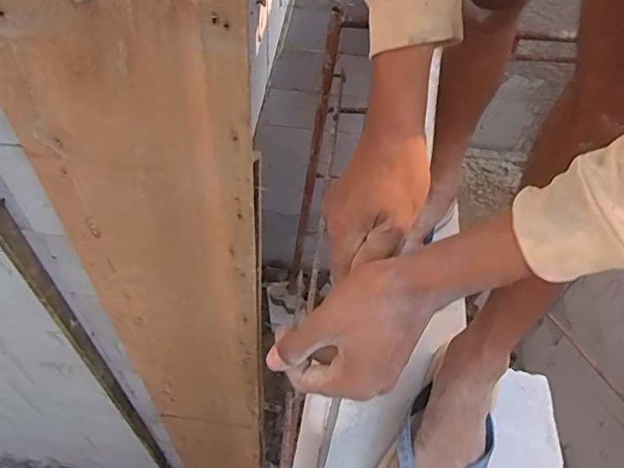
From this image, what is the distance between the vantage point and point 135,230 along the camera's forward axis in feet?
2.41

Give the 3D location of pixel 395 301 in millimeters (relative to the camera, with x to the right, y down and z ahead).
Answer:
(54, 44, 334)

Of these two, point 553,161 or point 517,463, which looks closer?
point 553,161

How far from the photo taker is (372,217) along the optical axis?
0.35 meters

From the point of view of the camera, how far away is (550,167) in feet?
1.33

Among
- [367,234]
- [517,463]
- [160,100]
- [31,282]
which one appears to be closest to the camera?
[367,234]

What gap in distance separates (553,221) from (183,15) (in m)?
0.37

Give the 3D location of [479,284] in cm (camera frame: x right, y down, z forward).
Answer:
(10.4, 3.1, 31.7)

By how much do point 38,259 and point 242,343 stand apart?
0.42m

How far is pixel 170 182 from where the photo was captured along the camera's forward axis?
652mm

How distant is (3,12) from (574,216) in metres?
0.53

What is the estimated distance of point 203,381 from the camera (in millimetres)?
1178

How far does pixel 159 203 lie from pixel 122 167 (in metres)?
0.07

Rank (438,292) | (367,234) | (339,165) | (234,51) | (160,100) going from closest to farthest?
1. (438,292)
2. (367,234)
3. (234,51)
4. (160,100)
5. (339,165)

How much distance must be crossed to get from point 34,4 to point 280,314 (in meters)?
2.31

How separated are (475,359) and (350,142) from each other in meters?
1.23

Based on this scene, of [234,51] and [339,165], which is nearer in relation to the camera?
[234,51]

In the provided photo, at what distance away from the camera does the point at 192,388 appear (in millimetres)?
1216

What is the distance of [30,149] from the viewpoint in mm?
628

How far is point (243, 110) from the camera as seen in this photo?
0.54 meters

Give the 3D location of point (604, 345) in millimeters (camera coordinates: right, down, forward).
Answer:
(1058, 398, 1877)

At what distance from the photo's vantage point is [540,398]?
651mm

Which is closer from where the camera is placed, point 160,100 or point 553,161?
point 553,161
